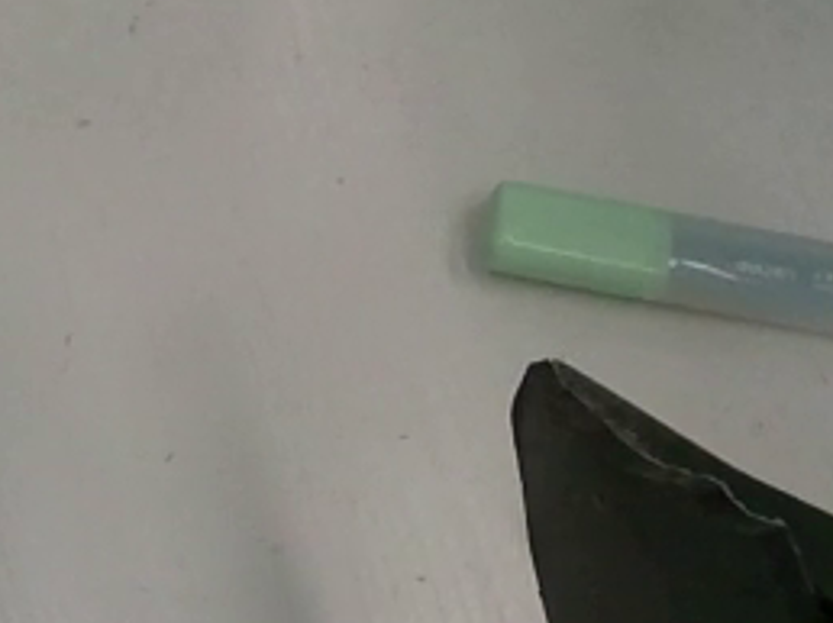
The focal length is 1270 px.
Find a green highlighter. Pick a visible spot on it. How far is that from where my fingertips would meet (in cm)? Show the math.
Where the fingertips would meet: at (176, 392), depth: about 14.9 cm
Green highlighter: at (721, 269), depth: about 31.1 cm
Ahead = object depth - fingertip depth = 31.1 - 14.9 = 16.2 cm
Right of the fingertips: about 12.7 cm
Down from the fingertips: about -1.2 cm
Straight-line distance = sqrt(ahead^2 + right^2 + down^2) = sqrt(16.2^2 + 12.7^2 + (-1.2)^2) = 20.6 cm
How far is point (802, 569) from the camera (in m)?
0.086
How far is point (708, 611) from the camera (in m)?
0.094
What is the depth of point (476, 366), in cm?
32.1
